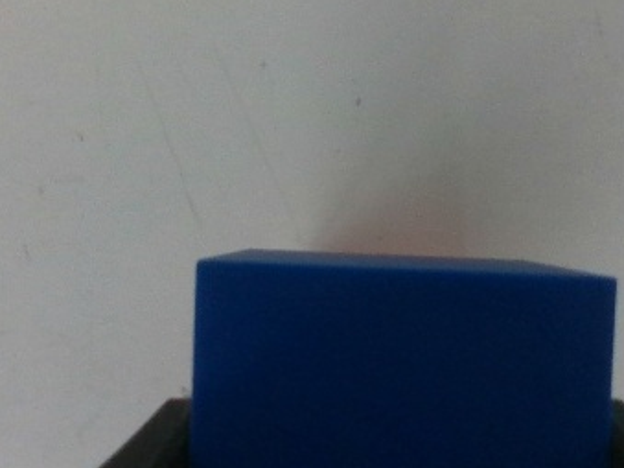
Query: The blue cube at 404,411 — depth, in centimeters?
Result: 10.2 cm
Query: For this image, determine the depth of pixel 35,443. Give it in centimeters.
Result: 24.0 cm
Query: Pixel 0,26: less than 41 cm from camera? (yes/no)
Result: Yes
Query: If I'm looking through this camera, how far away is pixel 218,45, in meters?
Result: 0.244 m
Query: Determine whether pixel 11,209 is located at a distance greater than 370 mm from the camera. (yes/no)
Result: No
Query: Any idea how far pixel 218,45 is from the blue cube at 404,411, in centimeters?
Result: 16.6 cm
